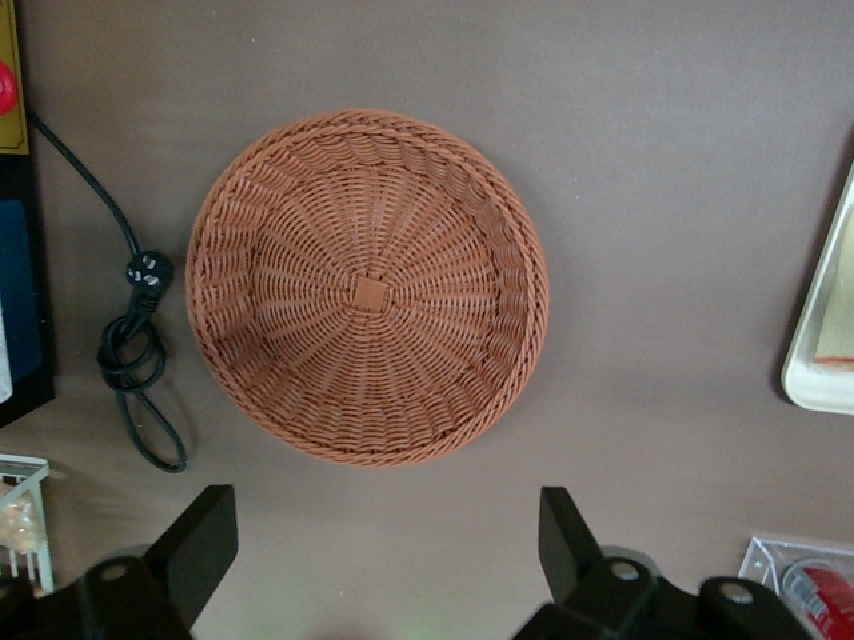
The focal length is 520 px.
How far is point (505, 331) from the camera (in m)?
0.437
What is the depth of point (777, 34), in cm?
39.1
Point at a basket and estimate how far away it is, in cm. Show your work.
Position in the image: (368, 286)
Edge pixels: (188, 301), (546, 275)
Apparent size = √((546 - 188)² + (301 - 275)²) = 359 px
Physical size ≈ 28.8 cm
Depth = focal length × physical size / apparent size = 520 × 28.8 / 359 = 41.7 cm
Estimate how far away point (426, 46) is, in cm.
40.6
